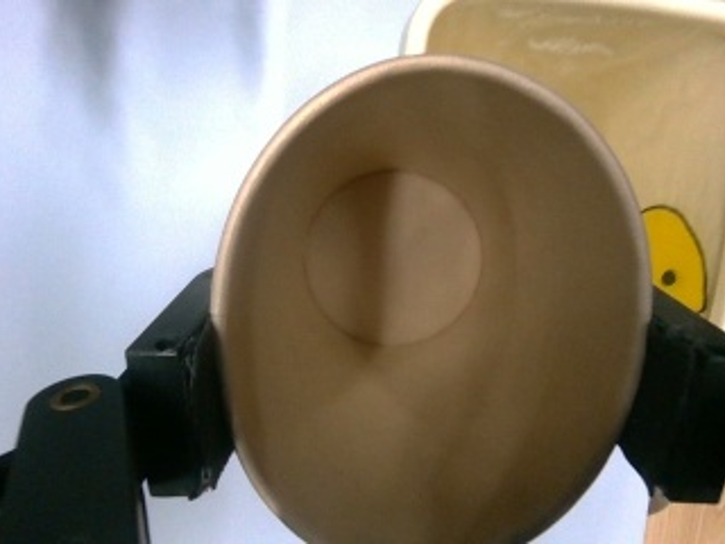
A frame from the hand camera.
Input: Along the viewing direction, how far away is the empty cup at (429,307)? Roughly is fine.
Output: 14 centimeters
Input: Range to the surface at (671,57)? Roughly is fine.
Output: 23 centimeters
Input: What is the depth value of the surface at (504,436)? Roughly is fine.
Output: 8 centimeters
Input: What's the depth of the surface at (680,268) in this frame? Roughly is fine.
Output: 24 centimeters
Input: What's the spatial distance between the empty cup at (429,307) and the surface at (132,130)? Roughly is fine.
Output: 27 centimeters
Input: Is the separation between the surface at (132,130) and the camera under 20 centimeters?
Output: no
